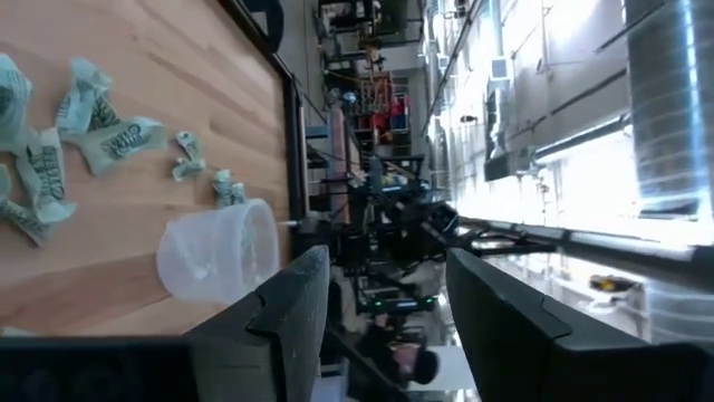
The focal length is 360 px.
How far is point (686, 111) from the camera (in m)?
1.66
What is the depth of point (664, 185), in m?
1.78
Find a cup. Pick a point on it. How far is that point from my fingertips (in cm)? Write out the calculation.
Where the fingertips would meet: at (392, 267), depth ≈ 11.0 cm
Cup: at (218, 256), depth ≈ 30.4 cm
Ahead = object depth - fingertip depth = 30.4 - 11.0 = 19.4 cm
Right of the fingertips ≈ -12.9 cm
Down from the fingertips ≈ 2.5 cm
Straight-line distance = sqrt(ahead^2 + right^2 + down^2) = sqrt(19.4^2 + (-12.9)^2 + 2.5^2) = 23.4 cm
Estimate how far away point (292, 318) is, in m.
0.07
